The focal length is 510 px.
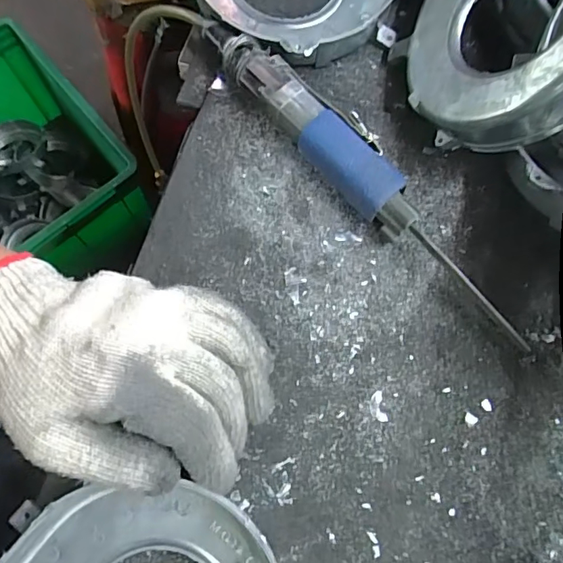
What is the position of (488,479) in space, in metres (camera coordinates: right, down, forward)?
(0.123, 0.117, 0.302)

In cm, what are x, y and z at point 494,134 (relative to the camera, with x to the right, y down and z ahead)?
(12.7, -8.7, 30.4)

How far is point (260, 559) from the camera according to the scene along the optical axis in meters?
0.29

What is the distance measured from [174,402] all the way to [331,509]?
121 millimetres

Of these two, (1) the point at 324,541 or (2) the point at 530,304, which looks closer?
(1) the point at 324,541

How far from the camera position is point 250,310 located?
32.5cm

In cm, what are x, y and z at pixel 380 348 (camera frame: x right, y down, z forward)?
(6.2, 4.2, 32.0)

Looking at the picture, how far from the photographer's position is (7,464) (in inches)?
14.35

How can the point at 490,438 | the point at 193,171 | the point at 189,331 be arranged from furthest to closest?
the point at 193,171 > the point at 490,438 > the point at 189,331

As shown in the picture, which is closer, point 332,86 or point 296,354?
point 296,354

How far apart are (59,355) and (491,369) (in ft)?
0.82

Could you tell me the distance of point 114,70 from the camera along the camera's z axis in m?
0.87

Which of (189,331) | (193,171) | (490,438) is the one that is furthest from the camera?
(193,171)

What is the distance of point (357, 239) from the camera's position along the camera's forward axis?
0.34m

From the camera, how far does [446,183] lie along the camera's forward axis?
349mm

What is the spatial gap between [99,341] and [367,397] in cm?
16.1

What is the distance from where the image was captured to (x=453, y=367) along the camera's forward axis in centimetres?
31.8

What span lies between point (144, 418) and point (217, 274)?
11.5 centimetres

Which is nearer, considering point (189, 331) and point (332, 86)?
point (189, 331)

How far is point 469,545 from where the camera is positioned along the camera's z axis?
293mm

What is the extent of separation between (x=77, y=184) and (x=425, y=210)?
2.961 ft

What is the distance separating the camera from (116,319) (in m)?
0.26

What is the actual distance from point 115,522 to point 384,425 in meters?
0.16
